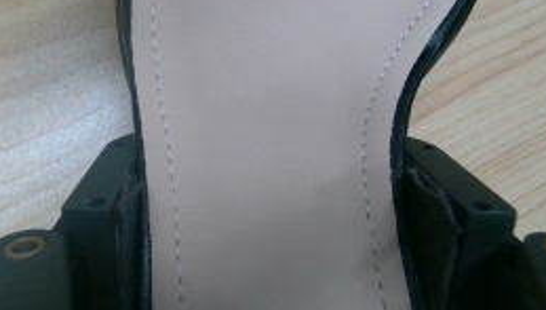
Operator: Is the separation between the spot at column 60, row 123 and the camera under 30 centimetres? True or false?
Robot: true
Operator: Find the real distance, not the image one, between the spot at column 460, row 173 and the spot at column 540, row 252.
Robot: about 2.0 centimetres
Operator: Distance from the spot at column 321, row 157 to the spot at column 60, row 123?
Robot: about 8.4 centimetres
